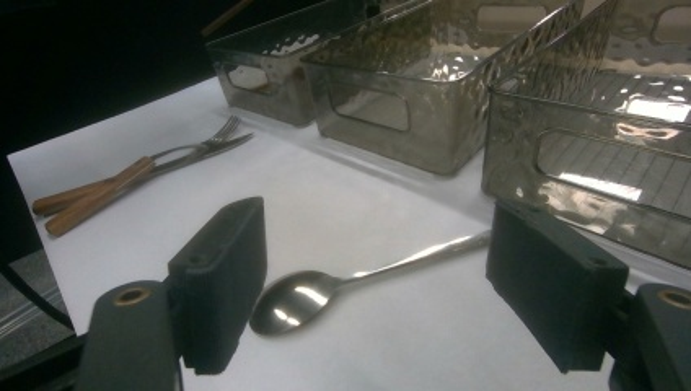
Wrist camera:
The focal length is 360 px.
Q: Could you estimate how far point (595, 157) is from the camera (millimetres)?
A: 255
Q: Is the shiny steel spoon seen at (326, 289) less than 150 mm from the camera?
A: nope
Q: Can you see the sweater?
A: nope
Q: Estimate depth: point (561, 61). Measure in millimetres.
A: 275
